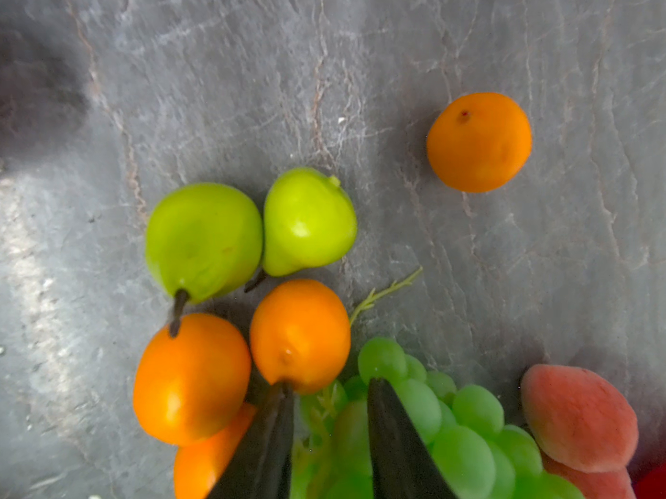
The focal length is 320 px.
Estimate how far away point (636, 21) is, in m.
0.151
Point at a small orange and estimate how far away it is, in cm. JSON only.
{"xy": [480, 139], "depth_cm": 10.3}
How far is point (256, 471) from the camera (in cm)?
6.2
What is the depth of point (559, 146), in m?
0.150
